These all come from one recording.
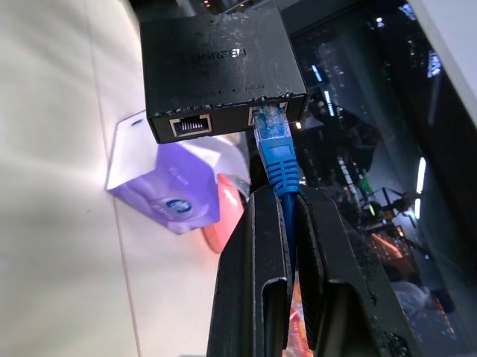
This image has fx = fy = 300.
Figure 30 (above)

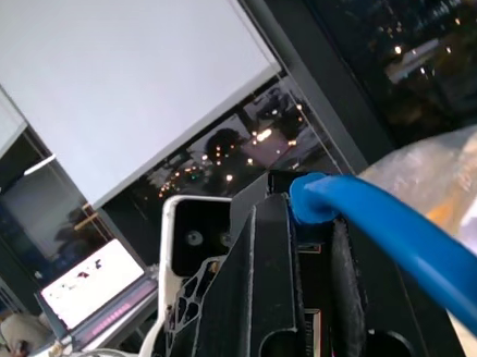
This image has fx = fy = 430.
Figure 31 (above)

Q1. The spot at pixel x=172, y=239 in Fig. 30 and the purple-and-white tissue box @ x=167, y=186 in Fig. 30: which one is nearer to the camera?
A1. the purple-and-white tissue box @ x=167, y=186 in Fig. 30

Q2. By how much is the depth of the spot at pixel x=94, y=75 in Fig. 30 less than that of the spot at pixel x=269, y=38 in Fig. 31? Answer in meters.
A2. 0.588 m

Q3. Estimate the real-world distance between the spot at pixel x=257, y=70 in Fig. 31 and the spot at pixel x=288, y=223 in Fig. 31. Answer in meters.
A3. 0.976 m

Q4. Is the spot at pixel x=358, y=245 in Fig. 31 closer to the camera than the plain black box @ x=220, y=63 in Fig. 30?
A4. yes

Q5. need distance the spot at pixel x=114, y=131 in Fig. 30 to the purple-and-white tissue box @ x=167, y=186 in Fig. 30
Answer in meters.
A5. 0.121 m

